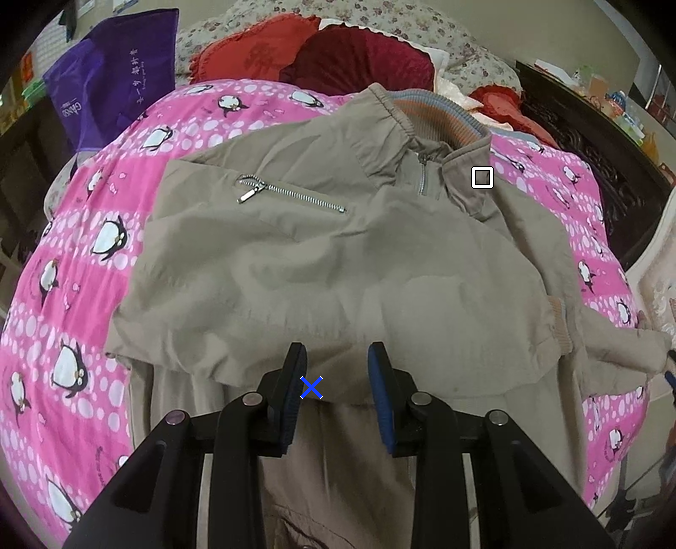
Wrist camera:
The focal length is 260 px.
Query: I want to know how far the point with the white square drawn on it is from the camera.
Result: Maybe 19.6 centimetres.
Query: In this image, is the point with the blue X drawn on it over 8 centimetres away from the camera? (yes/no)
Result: yes
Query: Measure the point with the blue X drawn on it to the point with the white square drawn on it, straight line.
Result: Estimated: 22.2 centimetres.
